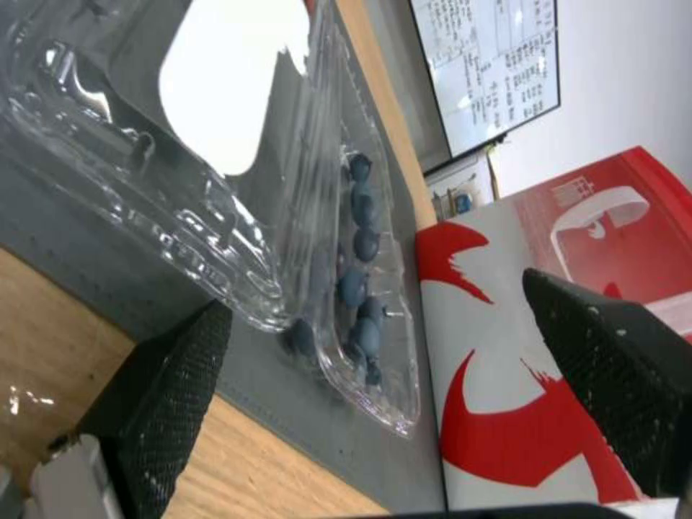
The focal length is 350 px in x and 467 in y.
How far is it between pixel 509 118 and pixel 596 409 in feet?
10.368

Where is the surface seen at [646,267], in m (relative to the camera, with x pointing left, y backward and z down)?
(-0.280, -0.324, 0.002)

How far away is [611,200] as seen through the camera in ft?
1.206

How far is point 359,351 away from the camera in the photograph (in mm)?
187

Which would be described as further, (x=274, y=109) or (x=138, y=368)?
(x=274, y=109)

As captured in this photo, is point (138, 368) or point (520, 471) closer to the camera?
point (138, 368)

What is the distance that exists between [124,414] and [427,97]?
3118mm

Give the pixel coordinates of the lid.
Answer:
(215,109)

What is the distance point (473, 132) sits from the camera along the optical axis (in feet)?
9.608

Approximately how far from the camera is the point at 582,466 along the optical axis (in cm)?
30.0

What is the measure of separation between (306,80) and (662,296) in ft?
1.100

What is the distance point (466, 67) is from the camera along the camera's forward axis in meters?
2.565

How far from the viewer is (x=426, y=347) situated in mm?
421

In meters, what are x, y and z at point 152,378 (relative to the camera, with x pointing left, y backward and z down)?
(0.042, -0.076, 0.018)

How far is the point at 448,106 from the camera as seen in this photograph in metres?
2.779

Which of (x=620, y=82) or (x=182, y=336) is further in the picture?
(x=620, y=82)

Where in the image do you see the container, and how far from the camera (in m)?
[360, 289], 0.202 m

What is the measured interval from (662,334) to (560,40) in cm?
310.7

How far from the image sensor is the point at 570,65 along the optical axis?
8.556 ft
